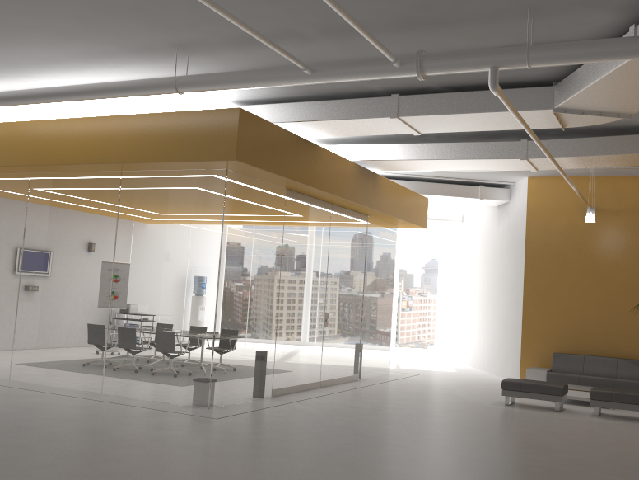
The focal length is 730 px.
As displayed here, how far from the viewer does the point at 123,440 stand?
7616 millimetres

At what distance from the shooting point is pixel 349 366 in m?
14.1

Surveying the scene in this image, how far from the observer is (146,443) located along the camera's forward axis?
757cm

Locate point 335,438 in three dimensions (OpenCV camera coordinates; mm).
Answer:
(186, 2279, 8422)

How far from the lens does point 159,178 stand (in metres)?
10.7

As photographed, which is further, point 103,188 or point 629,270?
point 629,270

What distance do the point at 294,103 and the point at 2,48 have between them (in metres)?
3.92

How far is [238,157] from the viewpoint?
950cm

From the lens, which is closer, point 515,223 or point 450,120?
point 450,120

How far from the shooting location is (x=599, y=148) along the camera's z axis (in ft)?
36.7

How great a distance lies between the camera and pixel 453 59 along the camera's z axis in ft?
24.0

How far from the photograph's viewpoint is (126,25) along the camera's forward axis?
8260mm

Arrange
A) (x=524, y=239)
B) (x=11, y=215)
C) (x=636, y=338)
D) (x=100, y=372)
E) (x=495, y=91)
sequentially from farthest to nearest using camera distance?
(x=524, y=239) → (x=636, y=338) → (x=11, y=215) → (x=100, y=372) → (x=495, y=91)

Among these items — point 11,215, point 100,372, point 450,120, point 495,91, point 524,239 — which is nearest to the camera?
point 495,91

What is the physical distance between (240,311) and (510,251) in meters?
8.42

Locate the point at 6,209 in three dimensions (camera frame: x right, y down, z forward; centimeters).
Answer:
(-507, -49, 1197)

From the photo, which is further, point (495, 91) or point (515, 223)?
point (515, 223)

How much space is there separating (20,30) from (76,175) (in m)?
3.09

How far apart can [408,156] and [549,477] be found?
666cm

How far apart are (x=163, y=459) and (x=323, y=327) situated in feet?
20.8

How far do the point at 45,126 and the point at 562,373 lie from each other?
34.1 ft

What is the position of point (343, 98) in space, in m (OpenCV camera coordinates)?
(0.36, -2.06, 10.65)

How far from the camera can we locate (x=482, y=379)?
16.1 meters
